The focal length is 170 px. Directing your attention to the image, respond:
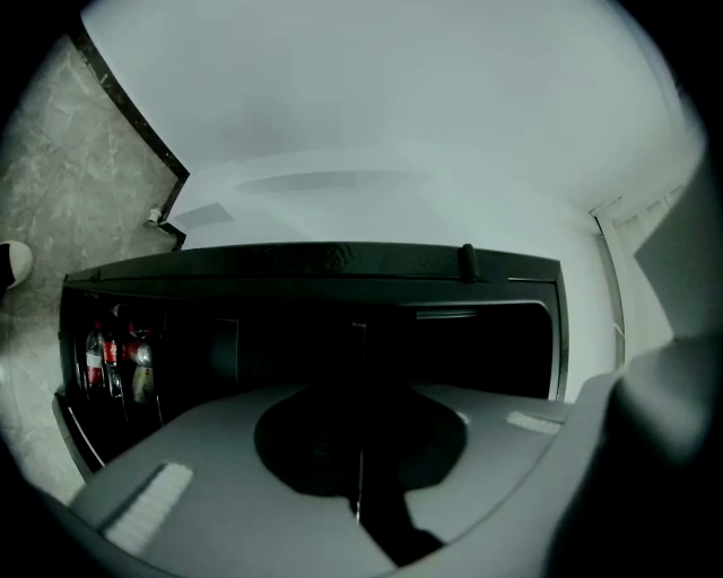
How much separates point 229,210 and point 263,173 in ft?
0.670

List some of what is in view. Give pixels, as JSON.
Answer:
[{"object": "shelf", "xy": [359, 340]}]

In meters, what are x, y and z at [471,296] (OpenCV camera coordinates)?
(0.068, 0.006, 0.094)

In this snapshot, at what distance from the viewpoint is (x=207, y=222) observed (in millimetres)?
544

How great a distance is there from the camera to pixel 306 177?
22.23 inches

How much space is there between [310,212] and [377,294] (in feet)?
1.826

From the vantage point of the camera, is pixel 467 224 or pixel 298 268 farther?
pixel 467 224

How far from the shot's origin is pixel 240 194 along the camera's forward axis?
560 mm

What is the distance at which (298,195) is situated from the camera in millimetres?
561

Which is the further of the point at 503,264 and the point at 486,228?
the point at 486,228

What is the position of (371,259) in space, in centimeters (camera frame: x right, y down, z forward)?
(0.6, -1.5, 9.0)

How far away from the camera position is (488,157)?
53.8 cm

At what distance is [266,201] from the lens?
1.831 ft

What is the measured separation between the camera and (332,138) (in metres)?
0.547

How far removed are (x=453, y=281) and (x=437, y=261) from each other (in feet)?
0.054

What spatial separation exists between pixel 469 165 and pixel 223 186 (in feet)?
3.501

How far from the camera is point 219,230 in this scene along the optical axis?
0.541 metres
